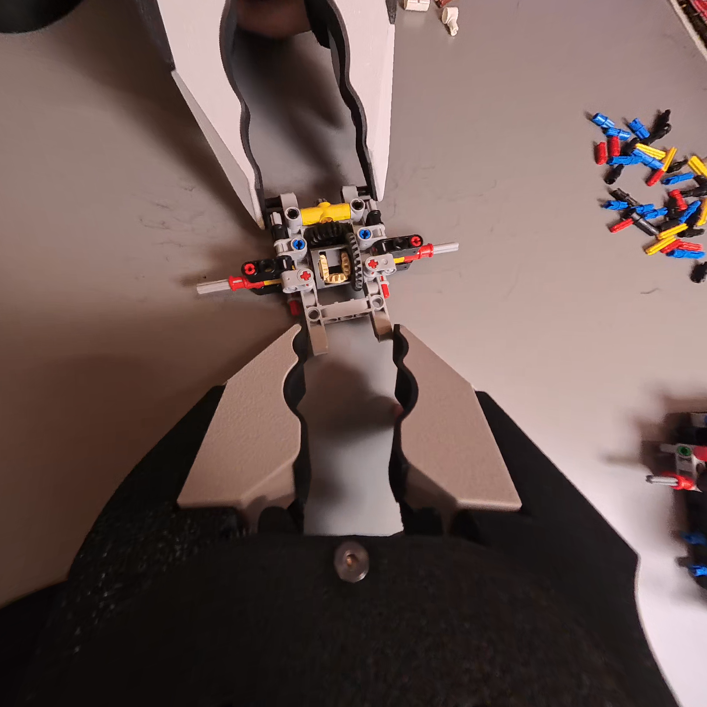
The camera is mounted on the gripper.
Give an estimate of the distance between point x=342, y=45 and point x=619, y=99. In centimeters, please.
About 23.5 centimeters.
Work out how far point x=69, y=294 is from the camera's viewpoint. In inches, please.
About 5.7 inches.
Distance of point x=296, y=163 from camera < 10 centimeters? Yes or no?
No.
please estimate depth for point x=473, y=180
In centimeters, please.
About 19.1 centimeters.
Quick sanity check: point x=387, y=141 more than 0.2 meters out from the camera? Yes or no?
No.
